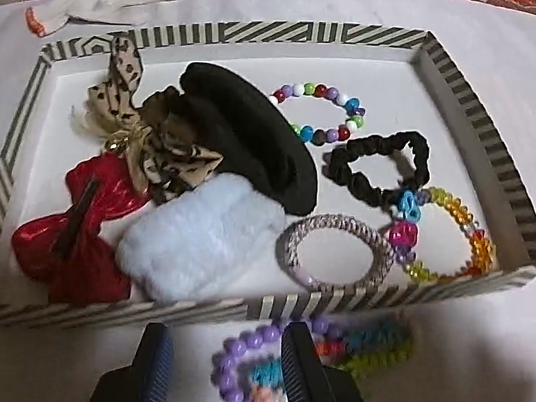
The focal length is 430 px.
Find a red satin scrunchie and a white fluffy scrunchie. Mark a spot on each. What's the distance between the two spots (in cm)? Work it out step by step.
Red satin scrunchie: at (84, 278), depth: about 21.9 cm
White fluffy scrunchie: at (187, 250), depth: about 20.5 cm
Offset across the image: about 6.1 cm
Depth offset = 21.9 - 20.5 = 1.4 cm
Distance = sqrt(offset across the image^2 + depth offset^2) = sqrt(6.1^2 + 1.4^2) = 6.3 cm
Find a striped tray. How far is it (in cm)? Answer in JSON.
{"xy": [479, 153], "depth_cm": 26.6}
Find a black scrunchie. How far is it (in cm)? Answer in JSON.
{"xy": [353, 149], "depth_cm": 27.1}
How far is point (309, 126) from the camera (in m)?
0.293
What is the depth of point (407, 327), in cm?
21.4
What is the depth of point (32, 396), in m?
0.198
